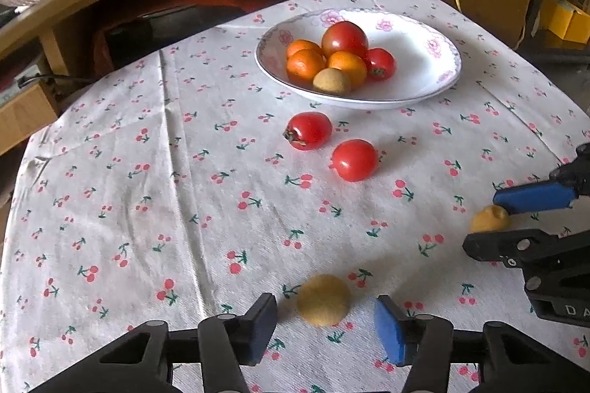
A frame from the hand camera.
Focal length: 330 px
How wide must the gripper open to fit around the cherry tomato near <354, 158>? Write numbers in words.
three centimetres
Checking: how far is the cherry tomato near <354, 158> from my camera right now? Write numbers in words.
nineteen centimetres
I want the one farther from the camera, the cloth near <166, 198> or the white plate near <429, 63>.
the white plate
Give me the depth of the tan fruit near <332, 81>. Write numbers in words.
twenty-one centimetres
